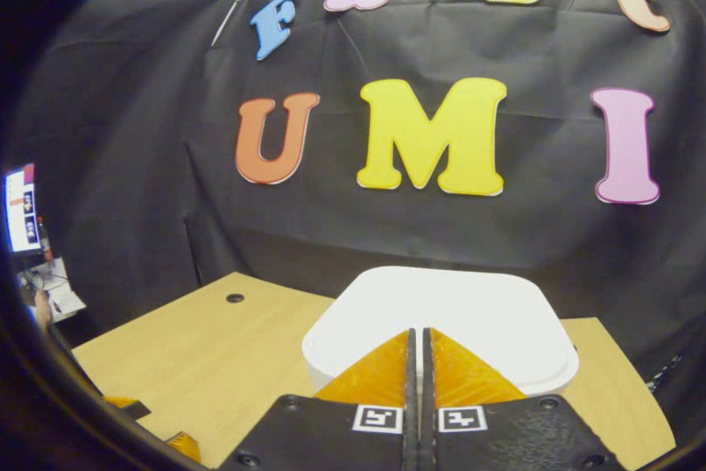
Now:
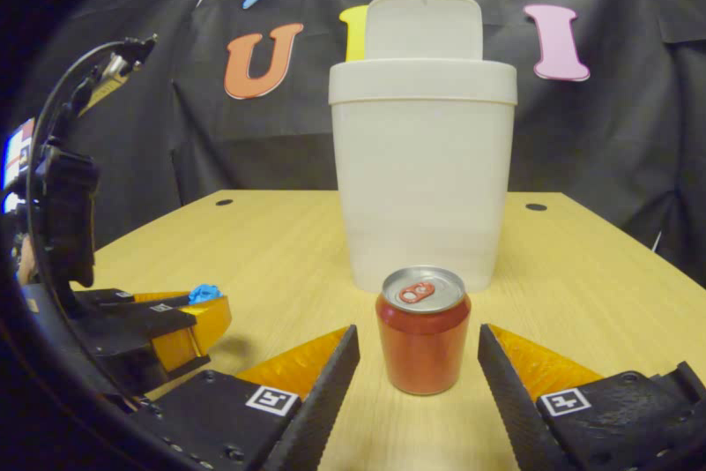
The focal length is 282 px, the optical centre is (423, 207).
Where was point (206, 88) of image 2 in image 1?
[217, 159]
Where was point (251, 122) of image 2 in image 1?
[264, 213]
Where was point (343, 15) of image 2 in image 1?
[364, 90]
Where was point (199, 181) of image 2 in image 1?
[216, 261]
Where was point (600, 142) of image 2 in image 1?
[652, 269]
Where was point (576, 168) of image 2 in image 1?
[619, 294]
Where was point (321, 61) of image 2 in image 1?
[339, 150]
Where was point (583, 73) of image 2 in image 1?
[652, 194]
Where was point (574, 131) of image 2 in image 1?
[626, 260]
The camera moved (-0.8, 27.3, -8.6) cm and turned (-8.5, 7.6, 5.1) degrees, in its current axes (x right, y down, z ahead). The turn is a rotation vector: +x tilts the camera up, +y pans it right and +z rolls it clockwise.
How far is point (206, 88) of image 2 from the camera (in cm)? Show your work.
Same point in image 1: (217, 159)
Lens distortion: too large to triangulate
Depth by eye ~ 70.3 cm
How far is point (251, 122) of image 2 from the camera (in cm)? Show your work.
Same point in image 1: (264, 213)
Lens distortion: too large to triangulate
Depth by eye ~ 75.9 cm
